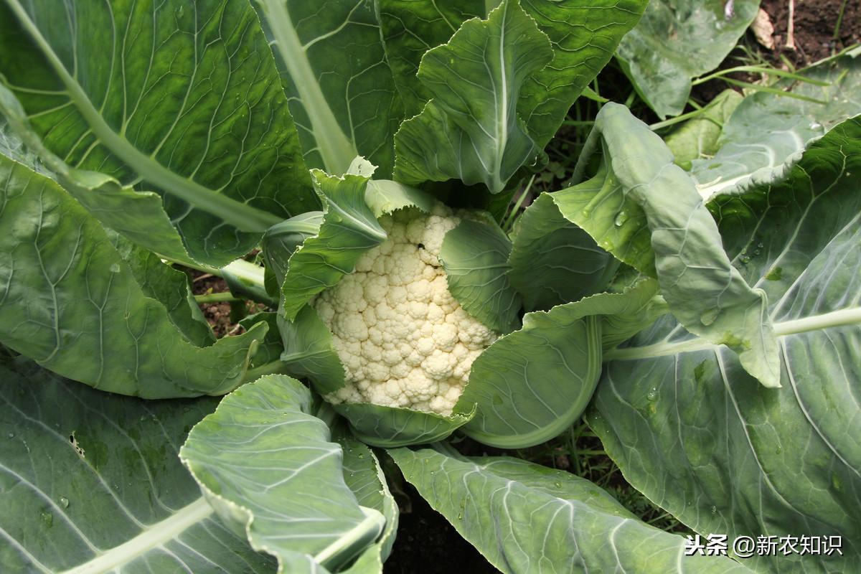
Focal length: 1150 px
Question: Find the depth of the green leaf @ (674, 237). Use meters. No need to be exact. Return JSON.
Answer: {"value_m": 0.70}

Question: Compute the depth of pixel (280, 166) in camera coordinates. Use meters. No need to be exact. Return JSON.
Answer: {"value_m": 0.86}

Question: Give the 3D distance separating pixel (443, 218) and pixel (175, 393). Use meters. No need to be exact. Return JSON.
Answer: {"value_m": 0.24}

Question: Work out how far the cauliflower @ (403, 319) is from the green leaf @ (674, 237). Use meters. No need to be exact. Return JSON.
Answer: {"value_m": 0.24}

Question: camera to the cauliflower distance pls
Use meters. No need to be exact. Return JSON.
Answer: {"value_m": 0.86}

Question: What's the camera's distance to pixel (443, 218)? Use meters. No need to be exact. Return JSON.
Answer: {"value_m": 0.88}

